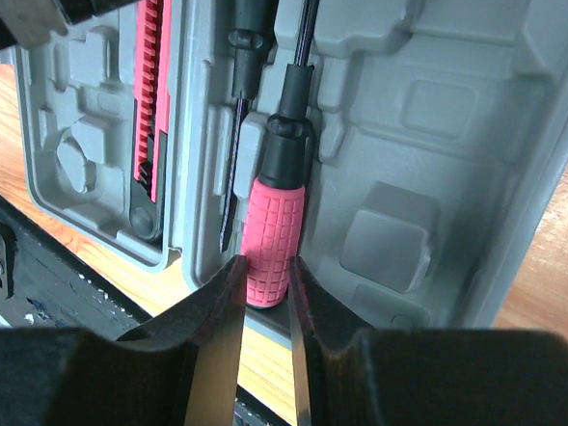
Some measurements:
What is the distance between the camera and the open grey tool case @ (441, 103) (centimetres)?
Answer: approx. 11.7 centimetres
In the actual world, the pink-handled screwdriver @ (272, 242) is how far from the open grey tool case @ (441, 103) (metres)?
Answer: approx. 0.074 metres
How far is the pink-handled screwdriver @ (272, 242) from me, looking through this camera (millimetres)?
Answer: approx. 141 millimetres
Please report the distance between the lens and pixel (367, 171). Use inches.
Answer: approx. 5.3 inches
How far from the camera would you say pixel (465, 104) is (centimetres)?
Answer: approx. 11.4 centimetres
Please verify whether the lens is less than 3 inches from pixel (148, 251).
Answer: no
